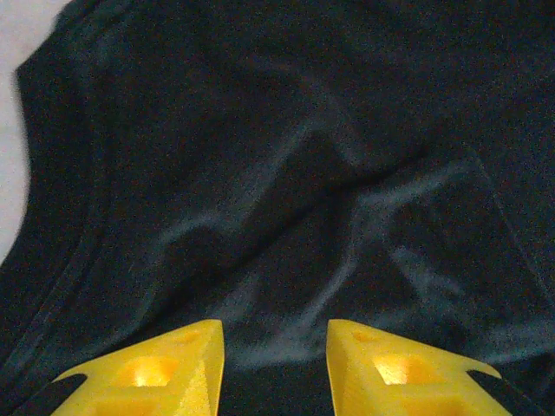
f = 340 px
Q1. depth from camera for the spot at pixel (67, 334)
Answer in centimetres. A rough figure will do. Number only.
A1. 12

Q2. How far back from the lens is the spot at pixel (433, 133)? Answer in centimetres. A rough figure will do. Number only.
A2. 13

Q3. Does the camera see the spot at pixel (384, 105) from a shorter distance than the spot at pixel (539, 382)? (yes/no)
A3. Yes

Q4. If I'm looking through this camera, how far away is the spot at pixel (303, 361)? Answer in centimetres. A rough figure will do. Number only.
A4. 14

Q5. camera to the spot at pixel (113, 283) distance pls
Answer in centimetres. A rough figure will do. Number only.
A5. 12

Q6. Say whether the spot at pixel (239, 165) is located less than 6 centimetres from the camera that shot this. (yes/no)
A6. No

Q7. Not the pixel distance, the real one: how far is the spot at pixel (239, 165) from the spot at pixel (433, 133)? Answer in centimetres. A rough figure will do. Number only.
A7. 8

